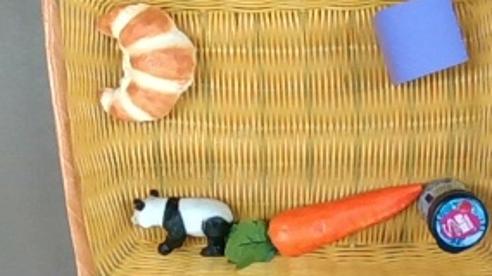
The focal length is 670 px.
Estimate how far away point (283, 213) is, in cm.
60.9
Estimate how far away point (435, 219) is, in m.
0.544
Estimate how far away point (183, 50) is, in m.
0.566
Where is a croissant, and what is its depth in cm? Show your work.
Location: (159, 56)
Opposite edges: (144, 3), (149, 119)
Apparent size = sqrt((149 - 144)^2 + (119 - 3)^2) = 116 px
Actual size: about 9.7 cm
Depth = focal length * actual size / apparent size = 670 * 9.7 / 116 = 56.0 cm
